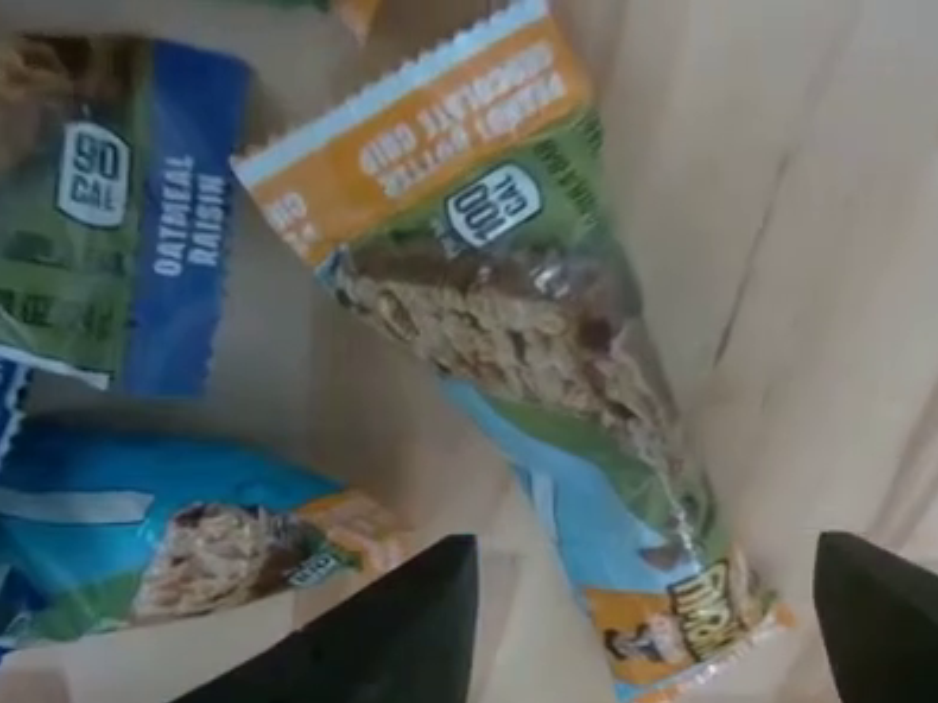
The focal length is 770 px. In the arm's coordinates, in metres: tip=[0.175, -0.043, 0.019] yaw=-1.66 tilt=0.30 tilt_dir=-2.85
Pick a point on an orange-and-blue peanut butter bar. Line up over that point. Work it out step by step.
Orange-and-blue peanut butter bar: at (552, 369)
Going straight down, the gripper lands at: (626, 476)
Gap right in the image ≈ -0.011 m
Gap up in the image ≈ 0.021 m
Image right, in the arm's axes = (cos(yaw), sin(yaw)) = (cos(-1.66), sin(-1.66)) = (-0.089, -0.996)
Image up, in the arm's axes = (-sin(yaw), cos(yaw)) = (0.996, -0.089)
Move = gap right × image right + gap up × image up = -0.011 × (-0.089, -0.996) + 0.021 × (0.996, -0.089) = (0.022, 0.009) m
New position = tip + move = (0.175, -0.043) + (0.022, 0.009) = (0.197, -0.034) m
Length of the move = √(0.022² + 0.009²) = 0.024 m
Lined up before the move (within 0.02 m)? 0.024 ≥ 0.02, so no
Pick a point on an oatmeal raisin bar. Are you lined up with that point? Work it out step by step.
Oatmeal raisin bar: at (39, 203)
Going straight down, the gripper lands at: (626, 476)
Gap right in the image ≈ -0.070 m
Gap up in the image ≈ 0.049 m
Image right, in the arm's axes = (cos(yaw), sin(yaw)) = (cos(-1.66), sin(-1.66)) = (-0.089, -0.996)
Image up, in the arm's axes = (-sin(yaw), cos(yaw)) = (0.996, -0.089)
Move = gap right × image right + gap up × image up = -0.070 × (-0.089, -0.996) + 0.049 × (0.996, -0.089) = (0.055, 0.065) m
New position = tip + move = (0.175, -0.043) + (0.055, 0.065) = (0.230, 0.022) m
Length of the move = √(0.055² + 0.065²) = 0.085 m
Lined up (within 0.02 m)? 0.085 ≥ 0.02, so no
